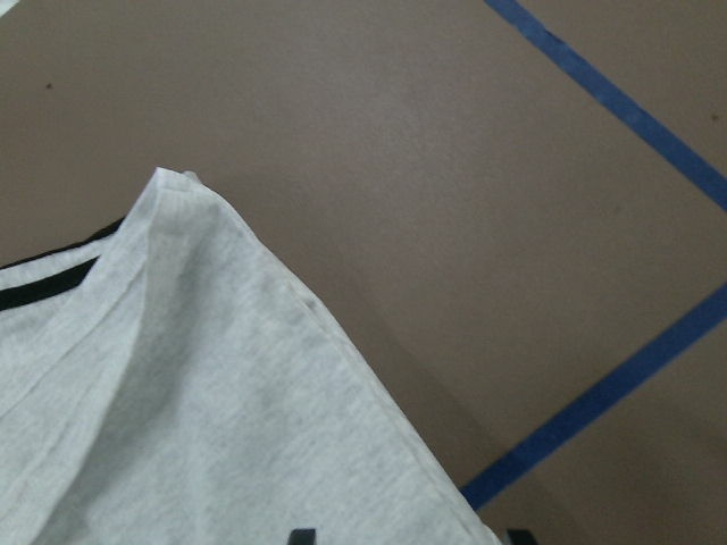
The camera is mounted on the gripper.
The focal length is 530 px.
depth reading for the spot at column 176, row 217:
24.8 cm
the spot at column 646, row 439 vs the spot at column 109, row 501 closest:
the spot at column 646, row 439
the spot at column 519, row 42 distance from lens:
24.7 cm
